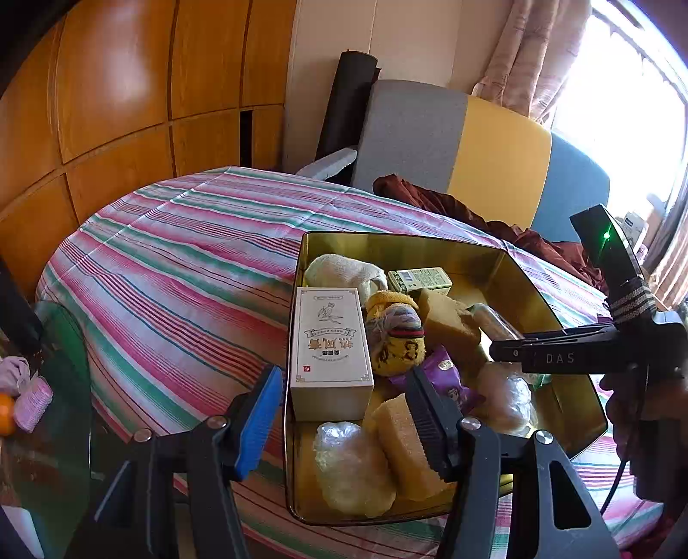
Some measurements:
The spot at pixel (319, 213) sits 43 cm from the camera.
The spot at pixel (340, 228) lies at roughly 40 cm from the camera.
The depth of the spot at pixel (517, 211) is 82 cm.
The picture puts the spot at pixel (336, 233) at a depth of 29 cm.
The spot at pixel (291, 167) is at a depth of 132 cm.
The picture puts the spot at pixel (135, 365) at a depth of 19 cm.
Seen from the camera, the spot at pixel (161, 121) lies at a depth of 52 cm.
